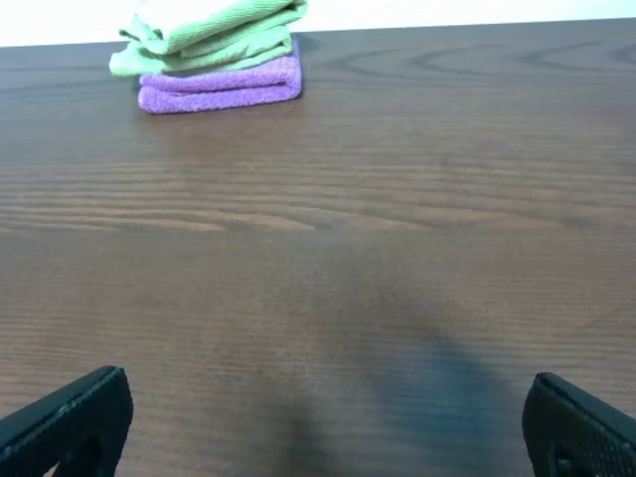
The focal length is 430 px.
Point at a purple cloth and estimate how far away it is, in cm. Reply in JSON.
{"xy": [265, 84], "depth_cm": 40.4}
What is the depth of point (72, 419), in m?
0.075
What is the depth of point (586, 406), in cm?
7.6
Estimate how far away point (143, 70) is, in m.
0.403
